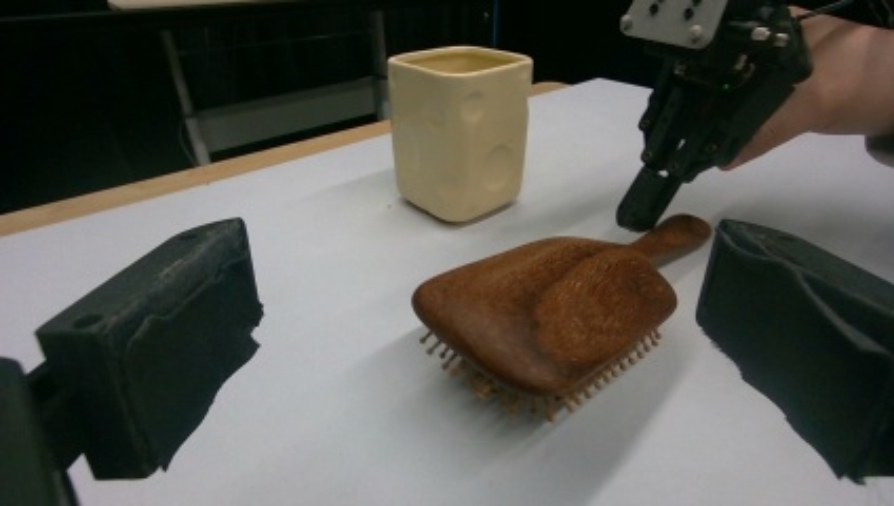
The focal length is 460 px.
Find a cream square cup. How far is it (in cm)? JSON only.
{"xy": [460, 85], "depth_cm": 28.1}
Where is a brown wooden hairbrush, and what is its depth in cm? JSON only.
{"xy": [578, 325], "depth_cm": 18.2}
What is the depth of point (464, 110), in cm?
29.0
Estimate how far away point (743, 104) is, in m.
0.248
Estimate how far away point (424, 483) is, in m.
0.178
